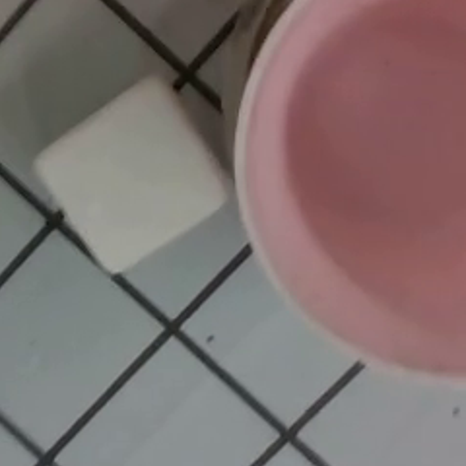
For grasp planning: is the width of the white cube at <131, 171> more than 2 cm?
Answer:
Yes
Which way should someone move the white cube at <131, 171> so it appears centred left-to-right in the photo, with the camera unchanged?
Answer:
Right
